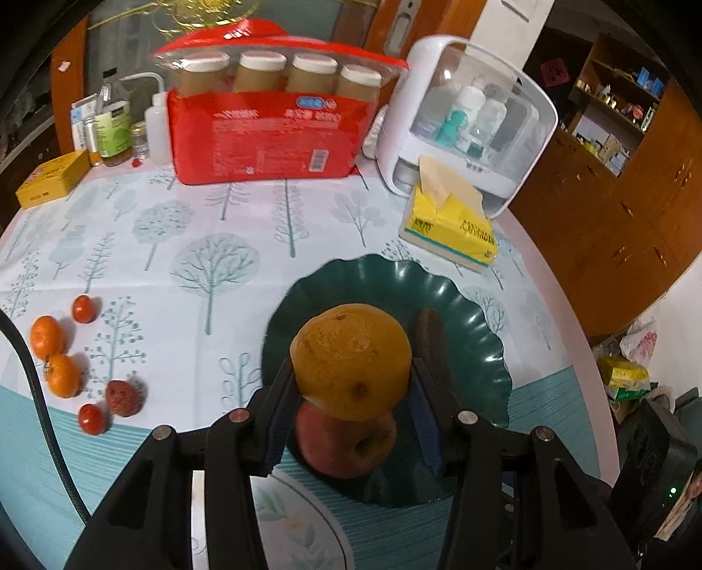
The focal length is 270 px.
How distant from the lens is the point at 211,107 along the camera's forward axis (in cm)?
22.9

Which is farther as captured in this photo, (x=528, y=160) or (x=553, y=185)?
(x=553, y=185)

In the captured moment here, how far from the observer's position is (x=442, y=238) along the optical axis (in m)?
0.341

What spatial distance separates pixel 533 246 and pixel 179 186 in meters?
0.684

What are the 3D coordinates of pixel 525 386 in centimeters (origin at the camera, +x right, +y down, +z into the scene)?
(22.1, 11.1, 27.3)

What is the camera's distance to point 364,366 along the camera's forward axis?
10.0cm

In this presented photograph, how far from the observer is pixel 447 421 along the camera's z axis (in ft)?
0.249

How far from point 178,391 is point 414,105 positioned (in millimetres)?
431

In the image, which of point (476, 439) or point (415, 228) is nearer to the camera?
point (476, 439)

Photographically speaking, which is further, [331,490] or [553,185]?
[553,185]

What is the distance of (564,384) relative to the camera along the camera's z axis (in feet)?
0.953

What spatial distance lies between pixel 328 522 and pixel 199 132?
428mm

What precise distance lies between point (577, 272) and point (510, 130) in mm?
1475

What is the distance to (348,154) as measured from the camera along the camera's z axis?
0.375 meters

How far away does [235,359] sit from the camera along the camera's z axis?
214 millimetres

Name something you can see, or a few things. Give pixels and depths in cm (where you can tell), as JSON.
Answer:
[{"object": "yellow tissue pack", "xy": [451, 228], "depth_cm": 32.7}, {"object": "dark green scalloped plate", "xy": [478, 324], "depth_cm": 27.7}, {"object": "white storage case", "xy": [464, 118], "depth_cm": 36.3}, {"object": "wrinkled red fruit", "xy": [124, 398]}, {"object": "red package", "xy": [267, 135], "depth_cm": 29.6}]

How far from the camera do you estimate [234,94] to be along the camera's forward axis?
0.227 metres

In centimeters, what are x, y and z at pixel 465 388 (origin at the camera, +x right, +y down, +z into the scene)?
(11.6, 9.1, 24.3)
